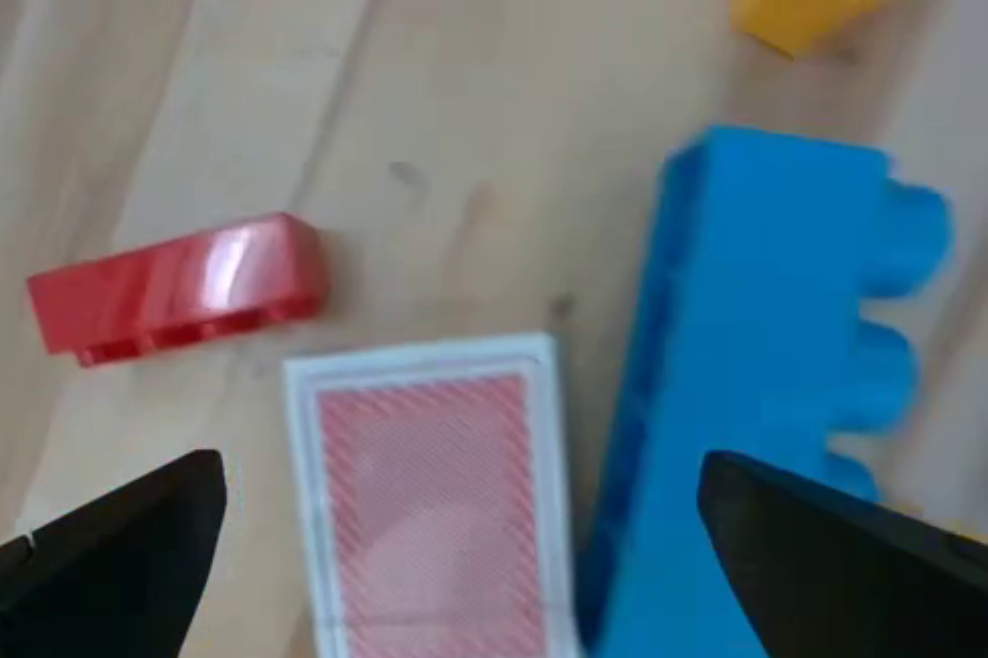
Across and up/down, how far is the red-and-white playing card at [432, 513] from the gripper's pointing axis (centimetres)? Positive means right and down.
-0.4, 3.6
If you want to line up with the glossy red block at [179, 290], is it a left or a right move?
left
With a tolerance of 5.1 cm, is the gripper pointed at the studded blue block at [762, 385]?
no
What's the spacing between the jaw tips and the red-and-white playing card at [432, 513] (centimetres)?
6.0
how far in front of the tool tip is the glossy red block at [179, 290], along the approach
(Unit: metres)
0.053
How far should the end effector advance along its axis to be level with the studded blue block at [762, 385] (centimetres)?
4.0
